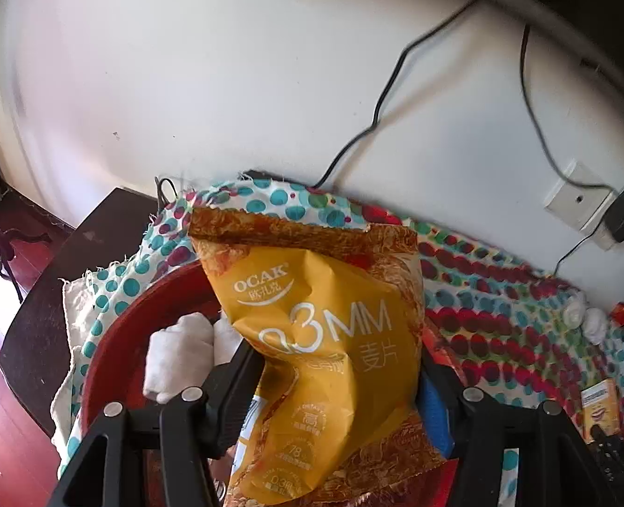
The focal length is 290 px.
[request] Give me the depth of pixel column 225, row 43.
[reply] Around 27.7 cm.
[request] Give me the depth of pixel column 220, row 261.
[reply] Around 9.0 cm.
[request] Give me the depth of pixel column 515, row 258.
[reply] Around 36.1 cm.
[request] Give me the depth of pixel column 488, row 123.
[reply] Around 25.5 cm.
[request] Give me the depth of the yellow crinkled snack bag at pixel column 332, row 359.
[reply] Around 7.9 cm.
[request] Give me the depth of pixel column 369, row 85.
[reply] Around 27.7 cm.
